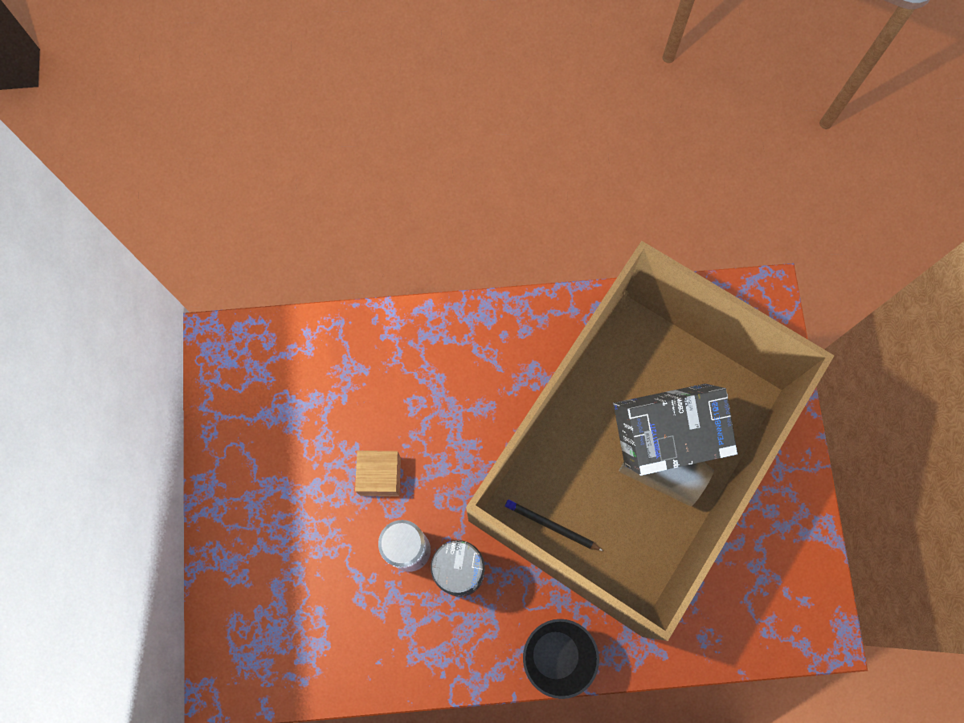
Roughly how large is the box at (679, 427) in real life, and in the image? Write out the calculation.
True size ≈ 13.0 cm
Opposite edges: (620, 440), (730, 417)
Size in the image = √((730 − 620)² + (440 − 417)²) = 112 px
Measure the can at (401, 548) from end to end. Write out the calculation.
True size ≈ 5.1 cm
Opposite edges: (388, 562), (420, 529)
Size in the image = √((420 − 388)² + (562 − 529)²) = 46 px
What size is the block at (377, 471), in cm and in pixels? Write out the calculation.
True size ≈ 5.6 cm
Opposite edges: (377, 451), (377, 496)
Size in the image = 496 − 451 = 45 px
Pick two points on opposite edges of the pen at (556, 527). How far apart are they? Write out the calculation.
True size ≈ 13.5 cm
Opposite edges: (506, 502), (601, 550)
Size in the image = √((601 − 506)² + (550 − 502)²) = 106 px
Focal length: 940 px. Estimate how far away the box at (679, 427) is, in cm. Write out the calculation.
Distance from the camera = focal length × true size / size in the image = 940 × 13.0 / 112 = 109.1 cm
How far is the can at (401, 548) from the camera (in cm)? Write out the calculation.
Distance from the camera = focal length × true size / size in the image = 940 × 5.1 / 46 = 104.2 cm
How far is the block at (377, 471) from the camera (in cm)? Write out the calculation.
Distance from the camera = focal length × true size / size in the image = 940 × 5.6 / 45 = 117.0 cm
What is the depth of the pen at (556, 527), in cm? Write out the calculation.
Distance from the camera = focal length × true size / size in the image = 940 × 13.5 / 106 = 119.7 cm
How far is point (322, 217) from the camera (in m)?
2.048
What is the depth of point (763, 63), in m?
2.142
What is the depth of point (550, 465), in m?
1.229
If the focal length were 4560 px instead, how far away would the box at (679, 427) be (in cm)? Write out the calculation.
Distance from the camera = focal length × true size / size in the image = 4560 × 13.0 / 112 = 529.3 cm
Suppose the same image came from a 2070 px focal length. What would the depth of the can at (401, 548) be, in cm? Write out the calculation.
Distance from the camera = focal length × true size / size in the image = 2070 × 5.1 / 46 = 229.5 cm
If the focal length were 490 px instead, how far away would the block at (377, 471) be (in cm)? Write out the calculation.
Distance from the camera = focal length × true size / size in the image = 490 × 5.6 / 45 = 61.0 cm
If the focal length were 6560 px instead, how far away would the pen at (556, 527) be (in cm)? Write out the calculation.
Distance from the camera = focal length × true size / size in the image = 6560 × 13.5 / 106 = 835.5 cm
